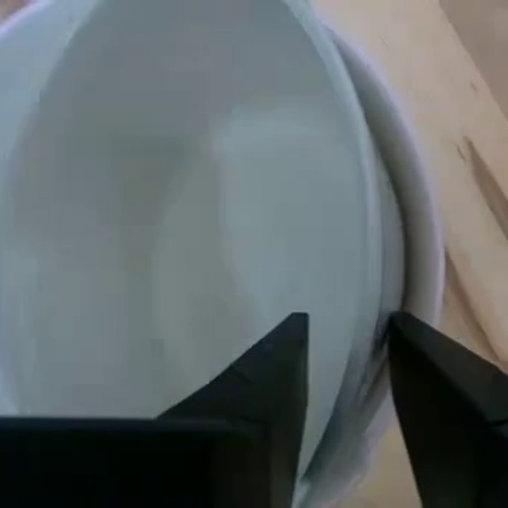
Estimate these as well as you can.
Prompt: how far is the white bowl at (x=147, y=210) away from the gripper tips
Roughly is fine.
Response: 12 centimetres from the fingertips.

